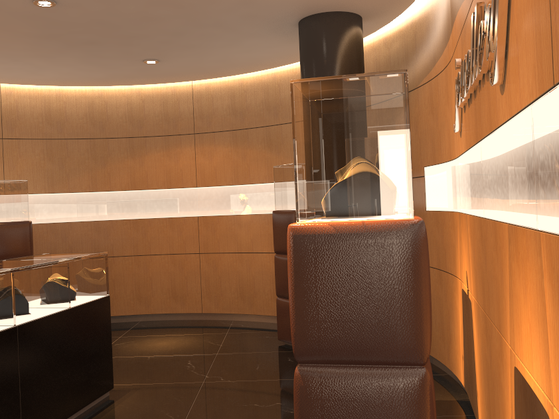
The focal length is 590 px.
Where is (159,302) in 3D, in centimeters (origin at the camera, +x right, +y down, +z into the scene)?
(-169, 131, 824)

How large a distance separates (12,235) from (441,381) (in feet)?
16.7

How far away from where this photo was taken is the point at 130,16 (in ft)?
17.1

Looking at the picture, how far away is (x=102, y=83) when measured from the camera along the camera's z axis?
788cm

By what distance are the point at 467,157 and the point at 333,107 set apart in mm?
2008

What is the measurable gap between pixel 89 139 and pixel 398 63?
448 cm

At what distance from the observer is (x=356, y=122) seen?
2009mm

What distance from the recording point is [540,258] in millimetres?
1846

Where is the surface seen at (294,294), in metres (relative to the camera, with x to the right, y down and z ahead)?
(0.05, 0.29, 2.03)

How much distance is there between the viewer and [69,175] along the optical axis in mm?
8066

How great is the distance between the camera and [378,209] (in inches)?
78.7

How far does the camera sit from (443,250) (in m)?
5.04

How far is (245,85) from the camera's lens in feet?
25.8

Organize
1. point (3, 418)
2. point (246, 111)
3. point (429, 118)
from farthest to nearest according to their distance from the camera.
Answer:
1. point (246, 111)
2. point (429, 118)
3. point (3, 418)

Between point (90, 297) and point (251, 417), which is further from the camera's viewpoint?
point (90, 297)

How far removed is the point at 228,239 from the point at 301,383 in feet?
19.8

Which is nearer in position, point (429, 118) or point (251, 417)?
point (251, 417)

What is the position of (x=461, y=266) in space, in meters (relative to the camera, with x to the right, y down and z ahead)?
(1.35, 0.43, 4.42)

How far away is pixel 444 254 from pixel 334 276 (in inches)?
129

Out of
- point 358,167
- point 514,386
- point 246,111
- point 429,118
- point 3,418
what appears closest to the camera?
point 358,167

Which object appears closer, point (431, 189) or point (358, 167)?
point (358, 167)

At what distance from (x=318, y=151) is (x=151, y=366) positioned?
447 centimetres

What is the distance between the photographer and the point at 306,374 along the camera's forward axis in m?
2.03
